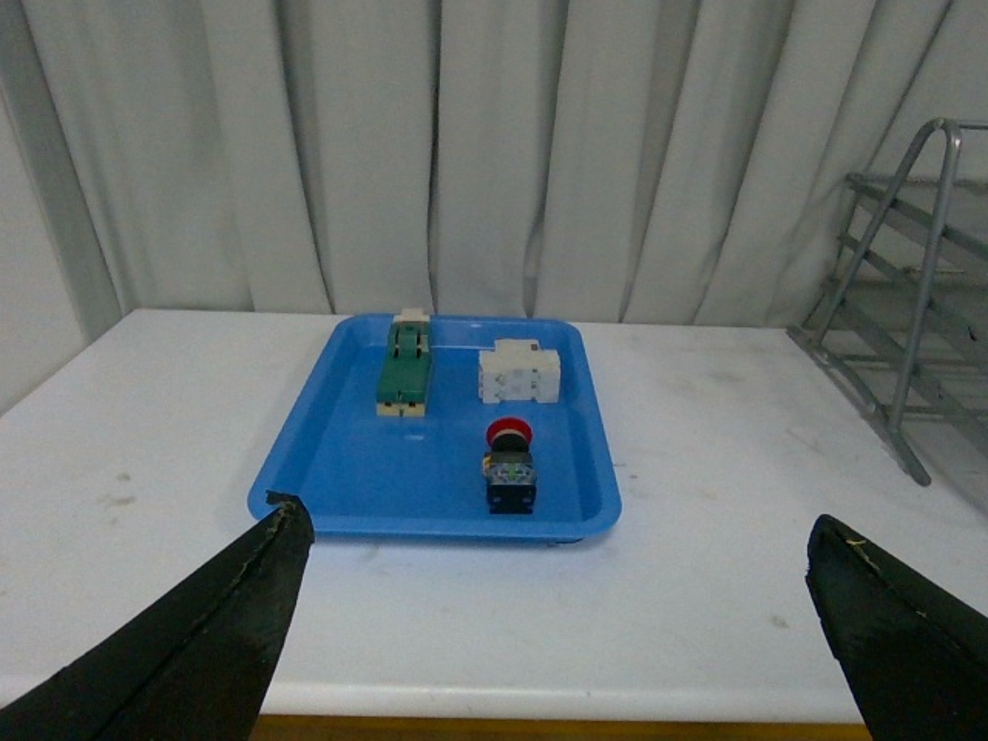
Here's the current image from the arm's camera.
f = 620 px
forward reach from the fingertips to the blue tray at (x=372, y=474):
30.9 centimeters
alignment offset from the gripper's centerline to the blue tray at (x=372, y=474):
10.4 centimeters to the left and 24.1 centimeters down
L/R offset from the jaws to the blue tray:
10.4 centimeters to the left
